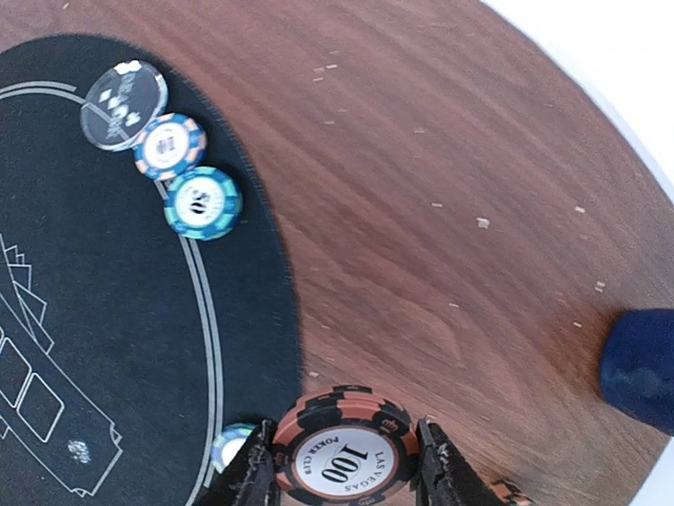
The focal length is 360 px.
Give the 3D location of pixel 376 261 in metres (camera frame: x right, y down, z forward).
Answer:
(0.019, 0.006, 0.200)

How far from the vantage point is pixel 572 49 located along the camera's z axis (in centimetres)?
21.2

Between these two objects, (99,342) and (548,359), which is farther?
(548,359)

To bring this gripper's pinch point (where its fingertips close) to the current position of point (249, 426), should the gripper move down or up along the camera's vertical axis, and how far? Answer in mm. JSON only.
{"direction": "down", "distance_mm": 46}

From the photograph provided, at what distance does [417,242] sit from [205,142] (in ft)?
0.449

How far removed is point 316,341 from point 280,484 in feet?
0.369

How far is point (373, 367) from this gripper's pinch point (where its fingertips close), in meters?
0.106

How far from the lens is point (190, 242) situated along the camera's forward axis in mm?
189

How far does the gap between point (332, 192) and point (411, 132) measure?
6.2 centimetres

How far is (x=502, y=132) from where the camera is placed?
0.701ft

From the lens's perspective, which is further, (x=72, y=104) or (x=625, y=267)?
(x=625, y=267)

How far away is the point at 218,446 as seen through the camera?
18.1cm

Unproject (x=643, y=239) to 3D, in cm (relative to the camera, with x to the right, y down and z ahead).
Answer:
(25.0, -0.9, 22.3)

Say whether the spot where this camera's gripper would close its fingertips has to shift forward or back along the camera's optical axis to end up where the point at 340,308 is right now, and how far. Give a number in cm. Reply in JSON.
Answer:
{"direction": "forward", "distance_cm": 10.5}

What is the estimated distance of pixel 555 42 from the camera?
8.61 inches

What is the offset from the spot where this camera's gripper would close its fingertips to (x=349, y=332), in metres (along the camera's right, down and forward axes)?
(0.002, -0.009, 0.104)

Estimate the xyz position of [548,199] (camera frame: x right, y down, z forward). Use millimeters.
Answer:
(140, -35, 214)

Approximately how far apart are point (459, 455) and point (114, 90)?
25.8cm

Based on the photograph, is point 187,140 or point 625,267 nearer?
point 187,140

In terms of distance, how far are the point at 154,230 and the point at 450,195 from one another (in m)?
0.176

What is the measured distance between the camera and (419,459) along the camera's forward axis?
0.085 meters

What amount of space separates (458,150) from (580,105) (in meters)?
0.128

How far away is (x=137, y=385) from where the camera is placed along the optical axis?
0.180 meters

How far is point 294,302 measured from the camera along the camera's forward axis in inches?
7.62

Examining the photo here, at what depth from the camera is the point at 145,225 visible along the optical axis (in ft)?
0.612
